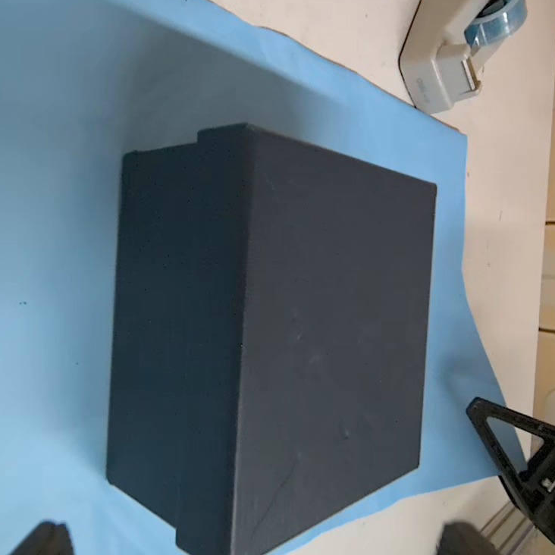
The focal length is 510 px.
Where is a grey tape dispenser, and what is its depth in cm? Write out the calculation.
Position in the image: (465, 29)
Endpoints: (415, 8), (502, 43)
Apparent size = √((502 - 415)² + (43 - 8)²) = 94 px
Physical size ≈ 6.6 cm
Depth = focal length · physical size / apparent size = 510 · 6.6 / 94 = 35.8 cm
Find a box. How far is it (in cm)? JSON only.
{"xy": [272, 344], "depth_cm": 16.5}
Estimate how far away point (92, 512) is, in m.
0.204
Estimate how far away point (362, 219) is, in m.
0.200
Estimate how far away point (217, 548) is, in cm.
15.7
